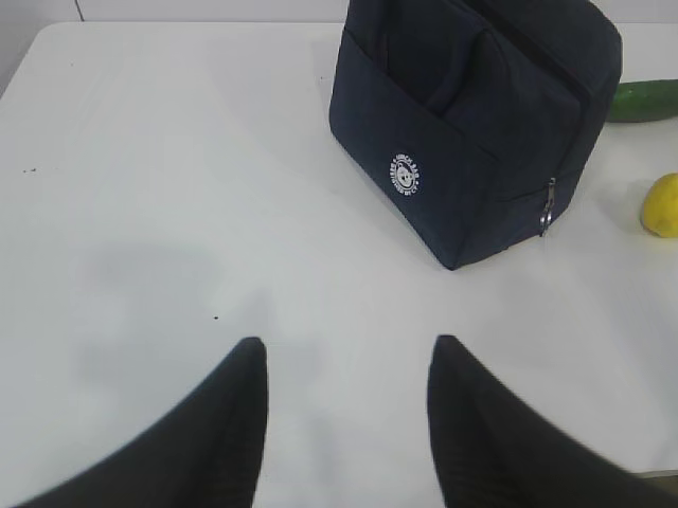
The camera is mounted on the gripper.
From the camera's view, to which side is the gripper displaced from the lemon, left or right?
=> Left
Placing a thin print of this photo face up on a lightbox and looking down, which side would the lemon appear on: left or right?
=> Right
